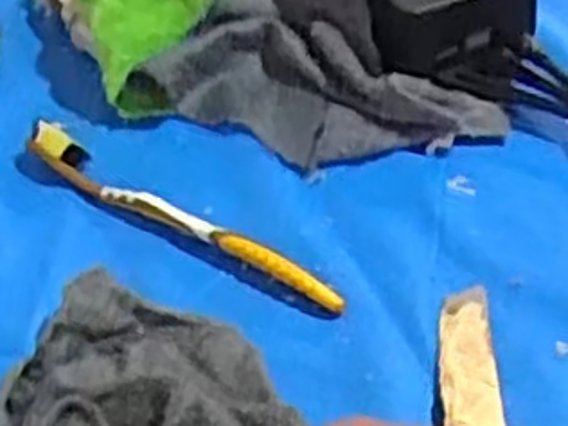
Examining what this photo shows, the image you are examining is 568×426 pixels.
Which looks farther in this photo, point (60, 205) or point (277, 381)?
point (60, 205)

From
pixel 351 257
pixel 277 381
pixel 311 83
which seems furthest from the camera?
pixel 311 83

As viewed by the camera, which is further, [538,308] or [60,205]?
[60,205]

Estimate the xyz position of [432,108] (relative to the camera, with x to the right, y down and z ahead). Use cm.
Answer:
(6.6, -4.6, 54.4)

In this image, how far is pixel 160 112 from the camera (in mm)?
575

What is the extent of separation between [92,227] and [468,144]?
17.2 cm

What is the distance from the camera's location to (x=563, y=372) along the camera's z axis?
0.44 m

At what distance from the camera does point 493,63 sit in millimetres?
582

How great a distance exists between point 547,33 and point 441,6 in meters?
0.07

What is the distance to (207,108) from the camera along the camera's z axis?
0.58m

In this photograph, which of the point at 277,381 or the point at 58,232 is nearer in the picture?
the point at 277,381

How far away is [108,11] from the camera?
0.59 metres

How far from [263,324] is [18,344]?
3.83 inches

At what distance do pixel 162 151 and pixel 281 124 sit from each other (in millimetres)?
57

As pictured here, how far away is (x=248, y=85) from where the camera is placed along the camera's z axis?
59.5 cm

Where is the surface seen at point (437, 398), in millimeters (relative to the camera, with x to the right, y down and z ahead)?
(56, 67, 428)

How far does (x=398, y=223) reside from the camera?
1.673ft

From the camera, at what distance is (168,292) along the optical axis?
1.581 feet

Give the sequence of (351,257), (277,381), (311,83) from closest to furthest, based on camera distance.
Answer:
(277,381) < (351,257) < (311,83)

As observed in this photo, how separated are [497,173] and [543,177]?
20mm

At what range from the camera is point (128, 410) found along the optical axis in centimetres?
41.9

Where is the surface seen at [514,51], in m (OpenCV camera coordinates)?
(0.108, -0.075, 0.571)

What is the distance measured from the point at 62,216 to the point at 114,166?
0.03m
